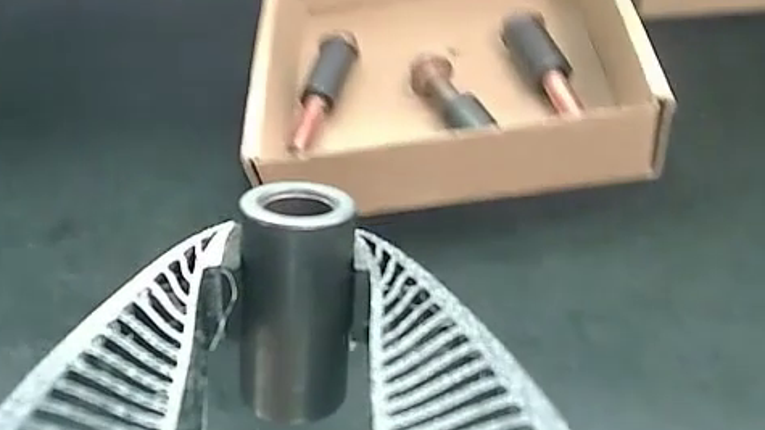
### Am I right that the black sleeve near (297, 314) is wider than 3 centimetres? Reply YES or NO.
NO.

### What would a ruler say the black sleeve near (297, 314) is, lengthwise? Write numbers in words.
Four centimetres.

